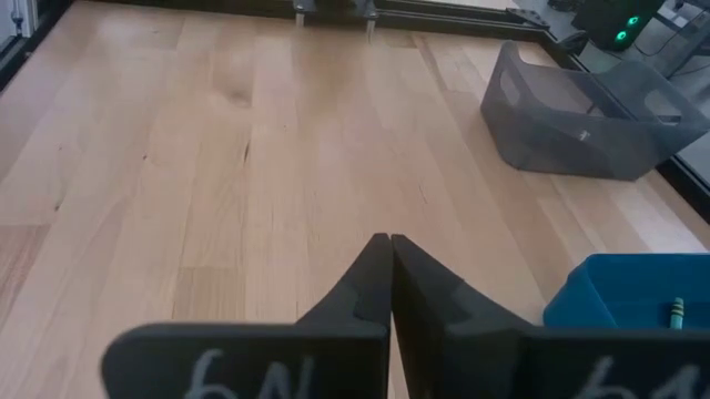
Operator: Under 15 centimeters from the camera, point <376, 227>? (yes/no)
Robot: no
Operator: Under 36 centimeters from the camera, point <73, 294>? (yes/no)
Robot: yes
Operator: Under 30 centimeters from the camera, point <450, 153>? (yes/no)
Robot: no
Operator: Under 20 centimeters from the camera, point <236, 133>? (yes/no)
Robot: no
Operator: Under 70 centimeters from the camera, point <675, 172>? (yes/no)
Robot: yes
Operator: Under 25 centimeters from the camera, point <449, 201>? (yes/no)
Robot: no
